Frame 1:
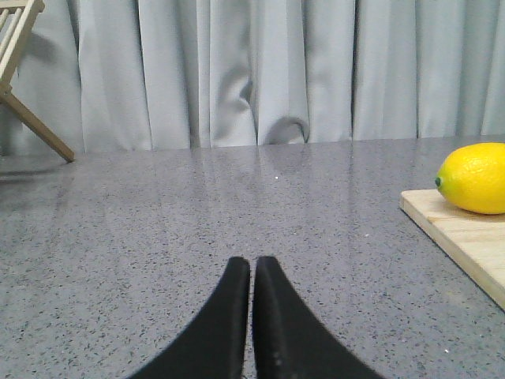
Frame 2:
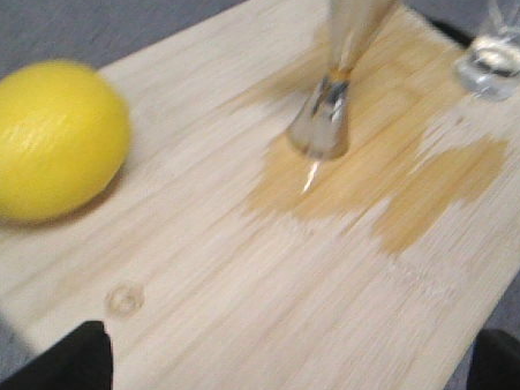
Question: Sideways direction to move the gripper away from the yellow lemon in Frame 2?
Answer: right

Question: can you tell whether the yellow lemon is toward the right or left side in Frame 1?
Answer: right

